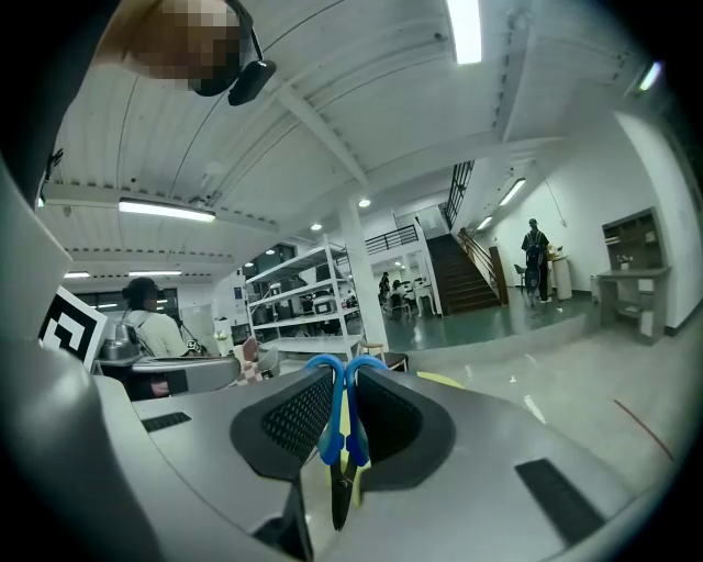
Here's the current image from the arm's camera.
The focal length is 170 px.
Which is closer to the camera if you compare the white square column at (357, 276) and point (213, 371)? point (213, 371)
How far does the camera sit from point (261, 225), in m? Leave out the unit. 2.57
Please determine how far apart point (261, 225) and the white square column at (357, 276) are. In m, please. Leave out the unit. 1.88
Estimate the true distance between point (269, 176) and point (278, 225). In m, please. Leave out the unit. 1.17
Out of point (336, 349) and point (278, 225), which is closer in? point (336, 349)
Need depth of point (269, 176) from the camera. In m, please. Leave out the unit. 1.72
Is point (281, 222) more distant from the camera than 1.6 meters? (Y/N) Y
